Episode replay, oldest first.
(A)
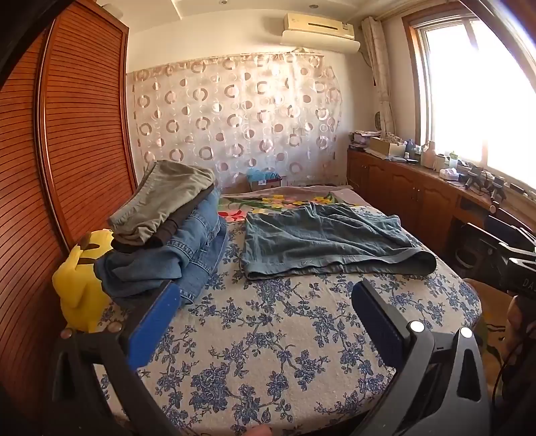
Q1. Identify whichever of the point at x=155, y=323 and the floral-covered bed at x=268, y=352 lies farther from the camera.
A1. floral-covered bed at x=268, y=352

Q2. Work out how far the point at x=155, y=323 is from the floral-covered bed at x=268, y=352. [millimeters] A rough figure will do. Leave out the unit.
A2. 187

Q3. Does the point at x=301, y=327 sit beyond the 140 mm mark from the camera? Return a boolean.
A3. True

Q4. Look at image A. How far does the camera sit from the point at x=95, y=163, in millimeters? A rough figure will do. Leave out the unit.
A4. 719

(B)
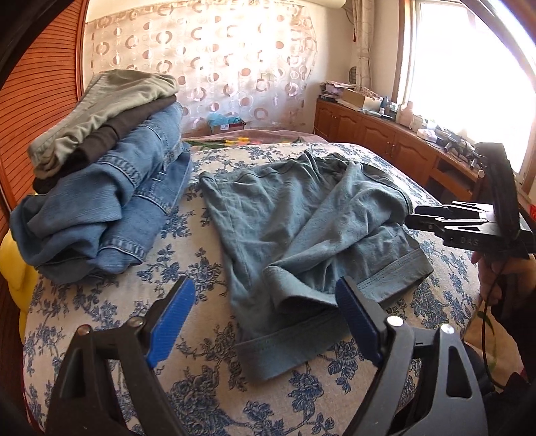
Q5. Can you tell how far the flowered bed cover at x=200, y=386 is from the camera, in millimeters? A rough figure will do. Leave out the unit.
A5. 102

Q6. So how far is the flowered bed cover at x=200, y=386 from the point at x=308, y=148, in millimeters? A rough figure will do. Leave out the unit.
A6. 450

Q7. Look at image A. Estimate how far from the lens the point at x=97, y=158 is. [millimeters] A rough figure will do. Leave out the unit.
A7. 731

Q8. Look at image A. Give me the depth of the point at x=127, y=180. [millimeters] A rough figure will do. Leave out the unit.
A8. 1065

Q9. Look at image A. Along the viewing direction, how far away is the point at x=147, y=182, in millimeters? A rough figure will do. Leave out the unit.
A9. 347

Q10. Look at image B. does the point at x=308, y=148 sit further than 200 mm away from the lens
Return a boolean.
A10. True

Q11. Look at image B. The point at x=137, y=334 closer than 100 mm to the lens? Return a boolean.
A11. True

